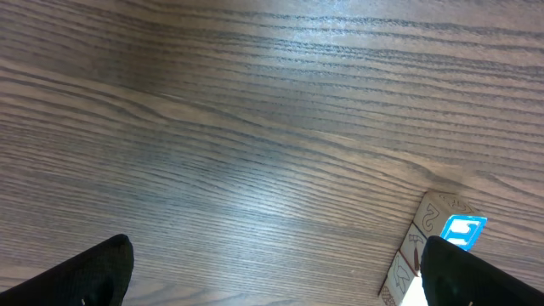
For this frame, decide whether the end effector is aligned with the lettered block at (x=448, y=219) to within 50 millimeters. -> nope
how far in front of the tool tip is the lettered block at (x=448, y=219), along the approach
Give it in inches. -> 3.2 inches
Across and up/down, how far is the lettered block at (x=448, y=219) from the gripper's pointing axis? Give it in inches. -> right by 4.8 inches; down by 2.1 inches
